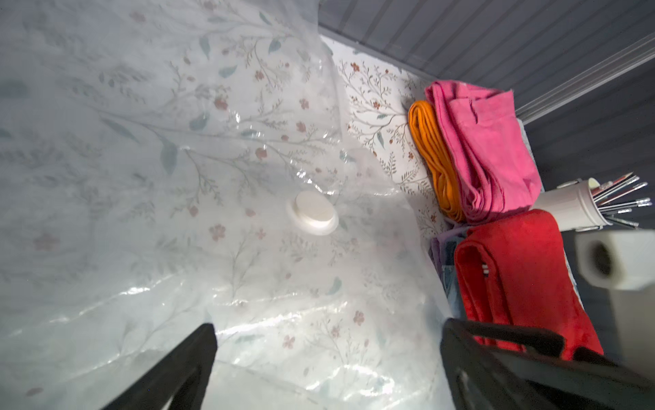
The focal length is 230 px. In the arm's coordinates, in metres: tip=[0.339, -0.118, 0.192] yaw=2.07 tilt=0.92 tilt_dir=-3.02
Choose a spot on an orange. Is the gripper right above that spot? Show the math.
Orange: at (432, 160)
Spot straight below the gripper: (255, 312)
Error right in the image ≈ 0.281 m
Error up in the image ≈ 0.227 m
Image right, in the arm's axes = (cos(yaw), sin(yaw)) = (cos(2.07), sin(2.07)) = (-0.479, 0.878)
Image up, in the arm's axes = (-sin(yaw), cos(yaw)) = (-0.878, -0.479)
Move = error right · image right + error up · image up = 0.281 · (-0.479, 0.878) + 0.227 · (-0.878, -0.479) = (-0.334, 0.138) m
New position = tip + move = (0.339, -0.118) + (-0.334, 0.138) = (0.005, 0.020) m
Length of the move = √((-0.334)² + 0.138²) = 0.361 m
Lined up (within 0.02 m)? 0.361 ≥ 0.02, so no
